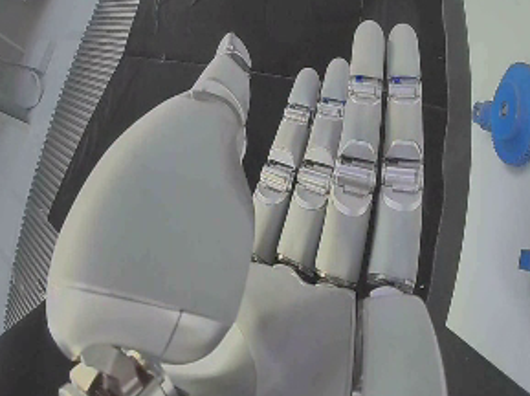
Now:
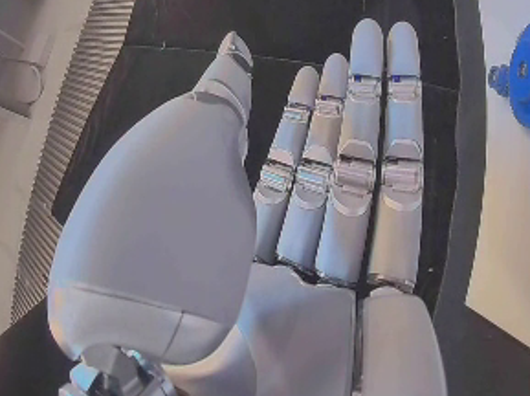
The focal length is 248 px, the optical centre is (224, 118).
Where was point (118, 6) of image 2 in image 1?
[119, 16]
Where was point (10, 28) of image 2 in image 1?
[10, 32]
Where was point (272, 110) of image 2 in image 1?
[269, 126]
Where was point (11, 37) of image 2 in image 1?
[12, 41]
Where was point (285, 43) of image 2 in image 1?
[282, 59]
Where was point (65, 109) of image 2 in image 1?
[63, 116]
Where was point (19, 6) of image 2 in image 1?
[20, 11]
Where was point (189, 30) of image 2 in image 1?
[189, 43]
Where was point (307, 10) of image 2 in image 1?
[305, 27]
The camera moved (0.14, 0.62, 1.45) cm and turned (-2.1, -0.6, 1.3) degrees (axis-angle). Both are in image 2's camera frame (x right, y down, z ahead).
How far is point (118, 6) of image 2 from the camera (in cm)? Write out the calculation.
In image 1: (119, 16)
Lens distortion: too large to triangulate
Estimated depth: about 129.3 cm
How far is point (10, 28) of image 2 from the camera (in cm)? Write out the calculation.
In image 1: (10, 32)
Lens distortion: too large to triangulate
Estimated depth: about 156.5 cm
